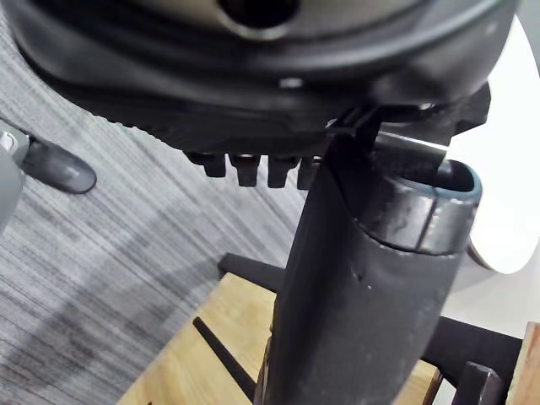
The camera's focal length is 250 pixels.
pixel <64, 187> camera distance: 50.2 cm
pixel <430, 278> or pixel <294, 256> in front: Pixel <430, 278>
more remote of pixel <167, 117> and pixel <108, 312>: Pixel <108, 312>
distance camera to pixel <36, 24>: 4.4 cm
